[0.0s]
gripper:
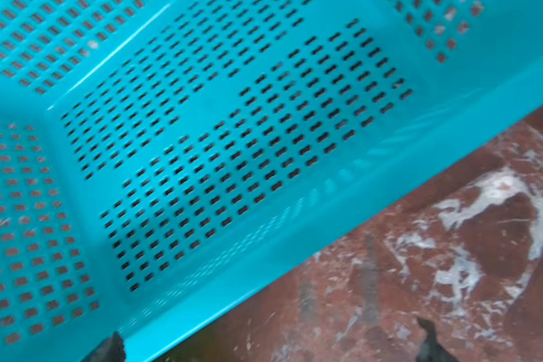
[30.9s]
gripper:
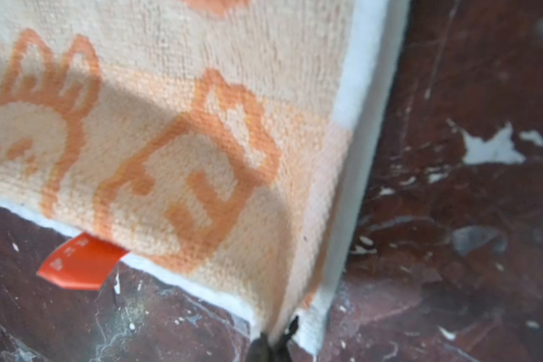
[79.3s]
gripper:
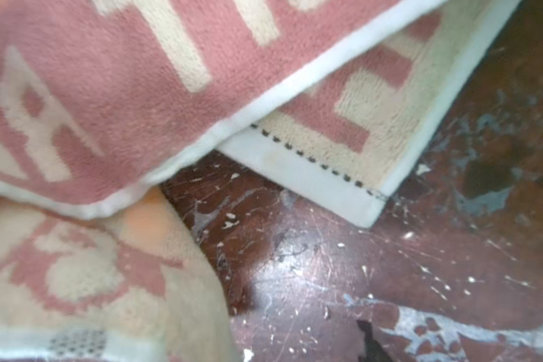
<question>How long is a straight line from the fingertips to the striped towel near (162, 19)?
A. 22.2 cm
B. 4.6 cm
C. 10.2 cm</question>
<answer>C</answer>
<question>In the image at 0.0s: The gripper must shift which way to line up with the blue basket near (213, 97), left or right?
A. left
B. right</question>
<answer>A</answer>
